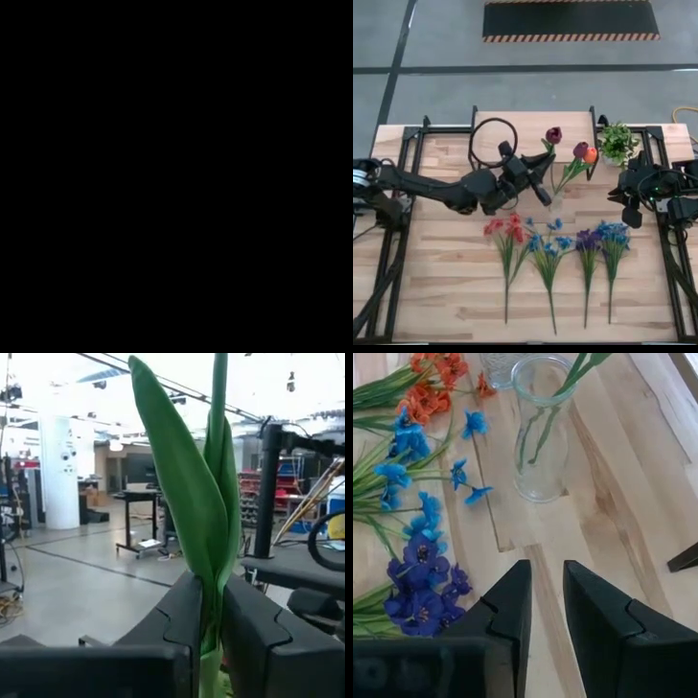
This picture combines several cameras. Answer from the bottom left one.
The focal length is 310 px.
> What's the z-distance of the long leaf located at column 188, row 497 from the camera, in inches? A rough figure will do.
4in
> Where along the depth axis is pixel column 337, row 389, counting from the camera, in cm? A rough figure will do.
483cm
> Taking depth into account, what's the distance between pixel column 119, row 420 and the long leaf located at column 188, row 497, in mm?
6196mm
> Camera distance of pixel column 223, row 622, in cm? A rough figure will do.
9cm
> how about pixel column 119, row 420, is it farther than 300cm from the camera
yes
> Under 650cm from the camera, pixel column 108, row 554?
yes
